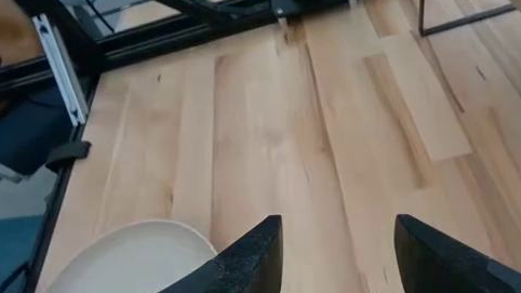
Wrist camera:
[request] Shift needed to aim at the beige plate @ (129, 257), excluding any forward motion?
[reply] 0.198m to the left / 0.157m down.
[request] Along the approach direction, how far is the beige plate @ (129, 257) past the fingertips?
[reply] 0.208m.
